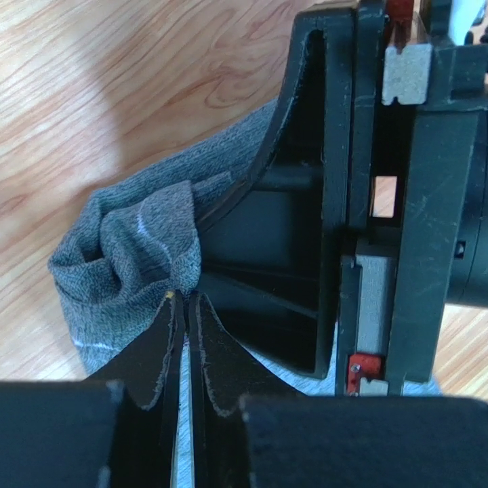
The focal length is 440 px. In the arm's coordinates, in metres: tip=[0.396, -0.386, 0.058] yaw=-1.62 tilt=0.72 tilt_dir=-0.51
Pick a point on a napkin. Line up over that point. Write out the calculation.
Napkin: at (128, 254)
Where the gripper would land: (149, 268)
Error right in the image ≈ -0.015 m
Error up in the image ≈ 0.014 m
Image right, in the arm's axes = (cos(yaw), sin(yaw)) = (cos(-1.62), sin(-1.62)) = (-0.049, -0.999)
Image up, in the arm's axes = (-sin(yaw), cos(yaw)) = (0.999, -0.049)
Move = error right · image right + error up · image up = -0.015 · (-0.049, -0.999) + 0.014 · (0.999, -0.049) = (0.015, 0.014) m
New position = tip + move = (0.396, -0.386) + (0.015, 0.014) = (0.411, -0.372) m
Length of the move = √(0.015² + 0.014²) = 0.021 m
Lined up before the move (within 0.02 m)? 0.021 ≥ 0.02, so no
